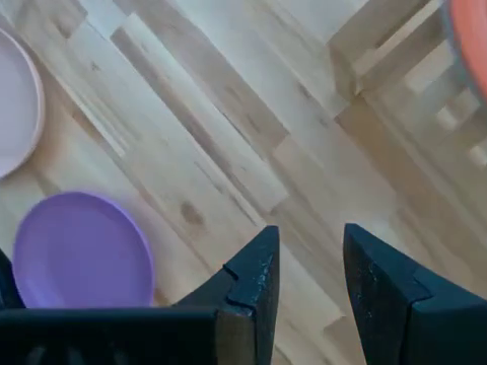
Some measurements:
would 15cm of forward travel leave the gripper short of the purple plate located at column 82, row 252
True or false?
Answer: True.
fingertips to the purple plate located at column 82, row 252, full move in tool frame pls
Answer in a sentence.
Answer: In the end effector's own frame, reaching the purple plate located at column 82, row 252 takes a move of 0.269m left, 0.178m down and 0.269m forward.
